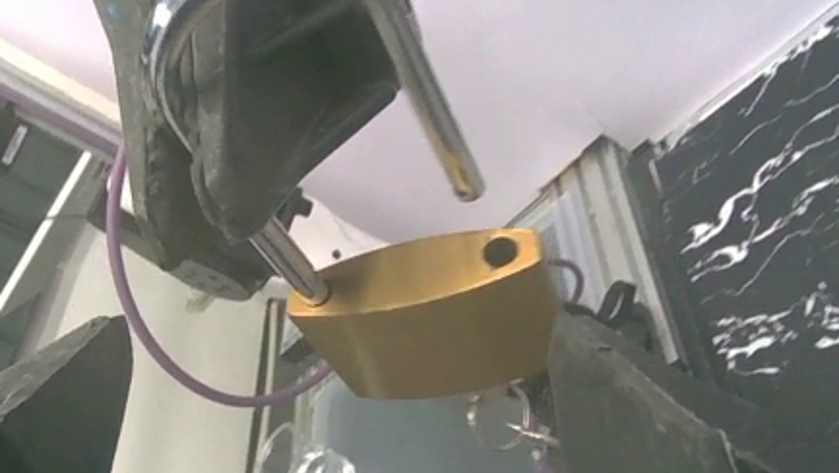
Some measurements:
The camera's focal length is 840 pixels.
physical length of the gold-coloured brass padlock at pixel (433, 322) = 54 millimetres
